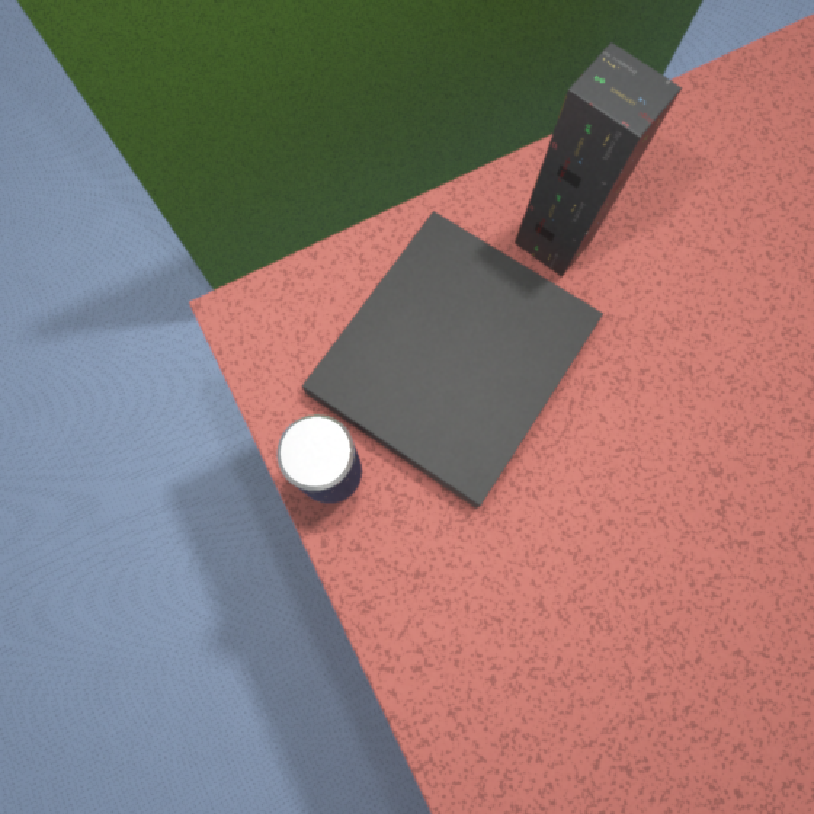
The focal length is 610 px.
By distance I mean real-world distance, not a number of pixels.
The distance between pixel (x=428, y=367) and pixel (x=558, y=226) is 19.4 cm.
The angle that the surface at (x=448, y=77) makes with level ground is 90 deg.
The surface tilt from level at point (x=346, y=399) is 0 deg.
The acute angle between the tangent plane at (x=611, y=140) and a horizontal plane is 90 deg.
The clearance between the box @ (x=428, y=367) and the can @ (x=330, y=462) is 2.0 cm.
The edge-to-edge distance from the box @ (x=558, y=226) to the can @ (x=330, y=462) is 29.9 cm.
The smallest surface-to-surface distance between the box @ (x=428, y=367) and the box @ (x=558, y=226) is 2.8 cm.
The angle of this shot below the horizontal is 76 deg.
